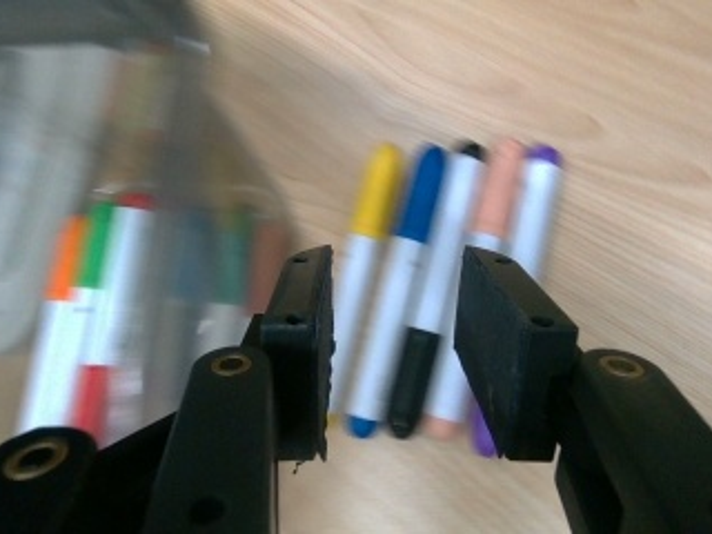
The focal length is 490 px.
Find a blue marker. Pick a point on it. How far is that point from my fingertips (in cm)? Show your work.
Where the fingertips would meet: at (386, 294), depth ≈ 11.2 cm
Blue marker: at (406, 248), depth ≈ 21.7 cm
Ahead = object depth − fingertip depth = 21.7 − 11.2 = 10.5 cm
Right of the fingertips ≈ 1.7 cm
Down from the fingertips ≈ -1.5 cm
Total distance = √(ahead² + right² + down²) = √(10.5² + 1.7² + (-1.5)²) = 10.7 cm
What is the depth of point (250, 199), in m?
0.256
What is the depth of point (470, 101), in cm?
23.8
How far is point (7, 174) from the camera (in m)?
0.288
